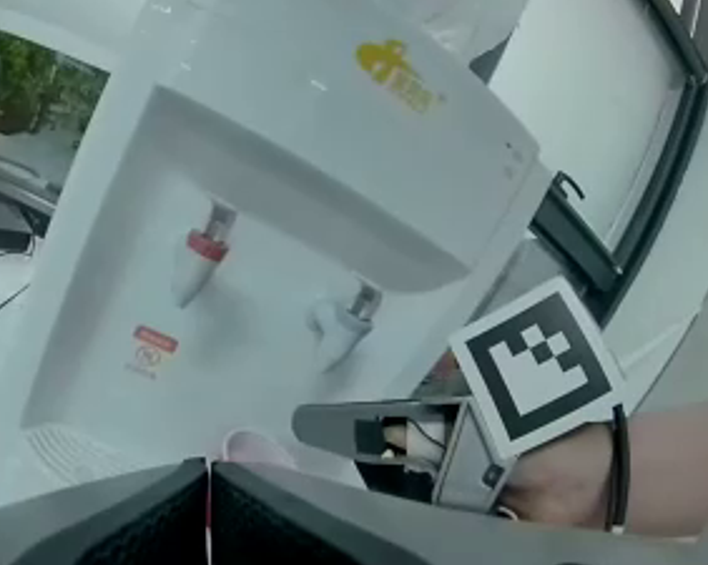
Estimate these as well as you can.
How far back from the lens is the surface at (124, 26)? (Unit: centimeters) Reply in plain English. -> From the viewpoint of this photo, the surface at (124, 26) is 61.0cm away.
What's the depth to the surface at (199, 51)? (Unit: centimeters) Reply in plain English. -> The range from the camera to the surface at (199, 51) is 17.9cm.
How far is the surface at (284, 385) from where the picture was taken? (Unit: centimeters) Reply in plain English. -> The surface at (284, 385) appears at a camera distance of 31.0cm.
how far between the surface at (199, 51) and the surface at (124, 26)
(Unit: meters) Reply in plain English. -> Going straight from the surface at (199, 51) to the surface at (124, 26) covers 0.710m.
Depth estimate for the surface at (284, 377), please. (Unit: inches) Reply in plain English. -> The camera sees the surface at (284, 377) at a depth of 12.1in.
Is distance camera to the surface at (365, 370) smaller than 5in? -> no
